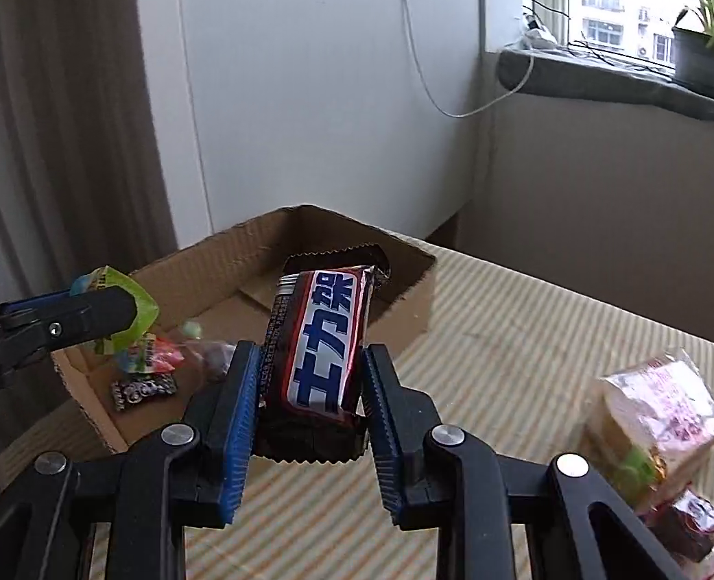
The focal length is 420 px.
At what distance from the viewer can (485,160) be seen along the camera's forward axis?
0.790m

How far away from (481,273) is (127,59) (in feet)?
1.199

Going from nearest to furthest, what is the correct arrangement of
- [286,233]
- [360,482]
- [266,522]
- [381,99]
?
1. [266,522]
2. [360,482]
3. [286,233]
4. [381,99]

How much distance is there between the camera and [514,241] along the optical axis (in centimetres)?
83.4

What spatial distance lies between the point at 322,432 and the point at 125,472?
4.8cm

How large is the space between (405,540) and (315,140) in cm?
37.5

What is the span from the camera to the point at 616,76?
55.2 centimetres

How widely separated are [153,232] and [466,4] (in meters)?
0.625

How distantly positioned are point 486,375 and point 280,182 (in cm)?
26.3

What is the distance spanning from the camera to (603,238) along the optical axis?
70.2cm

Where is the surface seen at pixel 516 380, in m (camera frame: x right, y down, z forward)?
(0.120, 0.069, 0.296)

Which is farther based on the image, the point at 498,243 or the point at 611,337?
the point at 498,243

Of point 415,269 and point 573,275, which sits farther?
point 573,275

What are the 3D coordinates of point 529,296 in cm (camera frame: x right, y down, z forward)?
(16.2, 0.9, 37.5)

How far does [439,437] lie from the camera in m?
0.079

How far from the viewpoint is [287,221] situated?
1.297ft

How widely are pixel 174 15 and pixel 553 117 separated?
65.8 centimetres

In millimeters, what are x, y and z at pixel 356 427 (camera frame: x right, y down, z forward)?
(0, 34, 100)

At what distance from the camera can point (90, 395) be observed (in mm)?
243

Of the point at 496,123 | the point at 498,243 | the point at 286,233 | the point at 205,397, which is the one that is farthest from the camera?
the point at 498,243

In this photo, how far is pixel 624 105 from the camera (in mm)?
568

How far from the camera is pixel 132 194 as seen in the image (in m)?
0.343

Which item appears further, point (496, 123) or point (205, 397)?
point (496, 123)
